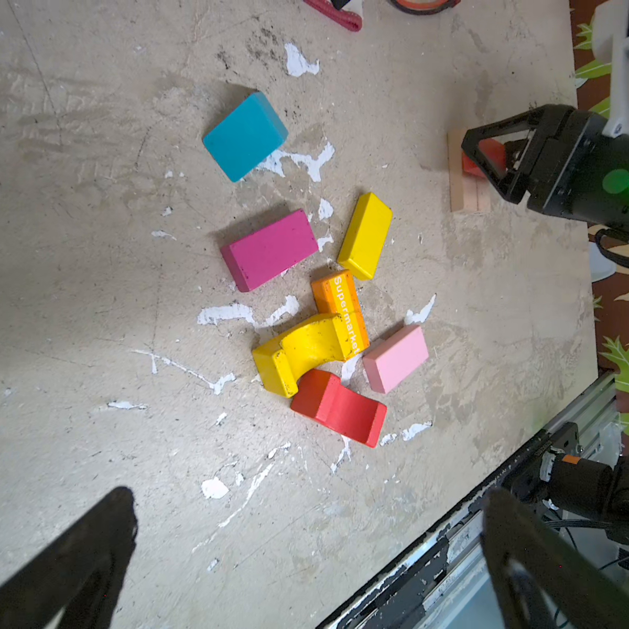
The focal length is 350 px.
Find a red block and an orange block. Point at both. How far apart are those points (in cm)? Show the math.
Red block: pixel (340, 409), depth: about 25.3 cm
Orange block: pixel (336, 300), depth: about 25.4 cm
Gap in the image plane: about 7.3 cm
Depth gap = 25.4 - 25.3 = 0.1 cm
Straight-line distance = sqrt(gap in the image plane^2 + depth gap^2) = sqrt(7.3^2 + 0.1^2) = 7.3 cm
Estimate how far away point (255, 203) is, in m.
0.234
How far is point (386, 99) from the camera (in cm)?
30.6
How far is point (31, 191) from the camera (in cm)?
16.6
